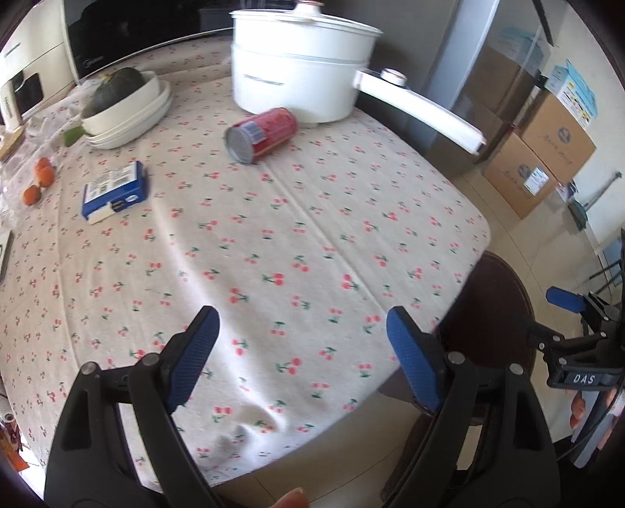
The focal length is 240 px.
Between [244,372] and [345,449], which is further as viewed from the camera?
[345,449]

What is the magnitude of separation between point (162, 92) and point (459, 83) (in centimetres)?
52.1

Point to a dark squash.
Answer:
[117,90]

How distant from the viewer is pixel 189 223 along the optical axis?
0.222 metres

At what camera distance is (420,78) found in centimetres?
35.9

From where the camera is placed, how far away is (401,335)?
91 mm

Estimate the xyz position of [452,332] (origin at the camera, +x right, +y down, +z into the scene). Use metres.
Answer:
(0.338, 0.194, 0.437)

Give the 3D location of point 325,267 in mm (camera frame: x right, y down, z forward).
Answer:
(22, 20, 217)

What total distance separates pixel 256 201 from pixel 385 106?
0.439 metres

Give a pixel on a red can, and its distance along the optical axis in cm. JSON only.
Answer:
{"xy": [261, 133], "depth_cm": 25.0}

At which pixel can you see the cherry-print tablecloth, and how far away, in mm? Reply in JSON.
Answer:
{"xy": [273, 234], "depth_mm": 230}

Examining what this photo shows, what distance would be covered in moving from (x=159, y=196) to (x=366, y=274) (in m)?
0.238

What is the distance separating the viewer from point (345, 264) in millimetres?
222

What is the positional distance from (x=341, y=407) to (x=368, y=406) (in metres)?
0.371

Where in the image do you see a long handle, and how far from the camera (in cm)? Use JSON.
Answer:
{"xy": [422, 110], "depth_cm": 26.8}

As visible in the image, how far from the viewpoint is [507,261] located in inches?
26.10

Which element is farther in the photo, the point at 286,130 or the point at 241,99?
the point at 241,99

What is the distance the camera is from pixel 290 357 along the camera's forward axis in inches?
6.73

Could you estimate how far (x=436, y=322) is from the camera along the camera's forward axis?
7.90 inches

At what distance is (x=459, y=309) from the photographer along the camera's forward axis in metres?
0.404

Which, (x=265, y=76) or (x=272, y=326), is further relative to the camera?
(x=265, y=76)

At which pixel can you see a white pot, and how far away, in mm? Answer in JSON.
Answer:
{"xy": [301, 66], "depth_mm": 246}
